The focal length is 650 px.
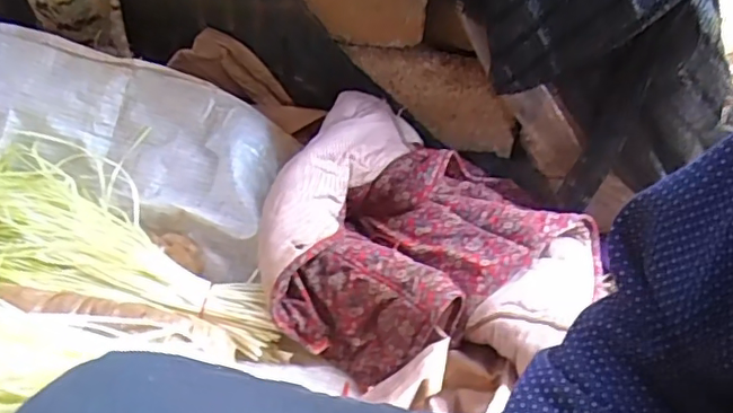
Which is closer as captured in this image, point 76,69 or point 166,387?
point 166,387

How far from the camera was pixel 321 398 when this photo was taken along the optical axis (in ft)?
1.267

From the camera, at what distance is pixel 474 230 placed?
36.43 inches

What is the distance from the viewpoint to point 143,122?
3.284 feet

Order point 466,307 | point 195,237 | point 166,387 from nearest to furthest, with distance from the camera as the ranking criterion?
1. point 166,387
2. point 466,307
3. point 195,237

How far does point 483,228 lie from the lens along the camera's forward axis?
3.035 feet

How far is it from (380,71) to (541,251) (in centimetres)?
39.6

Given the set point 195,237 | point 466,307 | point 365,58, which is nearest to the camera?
point 466,307

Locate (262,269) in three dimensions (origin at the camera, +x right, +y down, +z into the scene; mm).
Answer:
(-138, 82, 846)

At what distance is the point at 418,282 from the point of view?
79.8 cm

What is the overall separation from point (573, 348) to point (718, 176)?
125 millimetres

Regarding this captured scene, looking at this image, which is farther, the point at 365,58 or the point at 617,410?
the point at 365,58

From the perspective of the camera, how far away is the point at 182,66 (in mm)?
1023

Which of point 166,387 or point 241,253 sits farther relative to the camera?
point 241,253

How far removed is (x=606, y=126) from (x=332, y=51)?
1.472 ft

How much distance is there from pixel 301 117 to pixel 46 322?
21.09 inches

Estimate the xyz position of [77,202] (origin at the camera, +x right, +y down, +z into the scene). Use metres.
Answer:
(-0.407, -0.005, 0.892)

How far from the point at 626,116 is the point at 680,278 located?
0.747 m

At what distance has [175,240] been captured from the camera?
92.0 cm

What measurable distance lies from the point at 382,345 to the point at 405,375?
7.2 centimetres

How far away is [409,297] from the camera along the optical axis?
0.792m

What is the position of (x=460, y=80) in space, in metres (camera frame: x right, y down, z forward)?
(0.152, -0.204, 1.053)

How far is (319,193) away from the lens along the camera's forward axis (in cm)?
89.3
